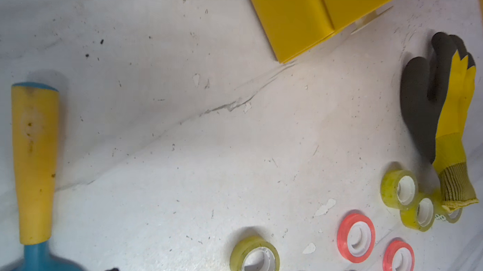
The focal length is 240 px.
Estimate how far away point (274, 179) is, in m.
0.25
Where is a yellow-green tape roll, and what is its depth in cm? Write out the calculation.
Pixel: (398, 182)
Edge pixels: (399, 170), (399, 209)
Apparent size = 209 - 170 = 39 px
True size: about 4.7 cm
Depth = focal length * true size / apparent size = 240 * 4.7 / 39 = 28.9 cm
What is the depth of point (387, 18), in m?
0.31
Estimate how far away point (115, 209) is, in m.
0.19
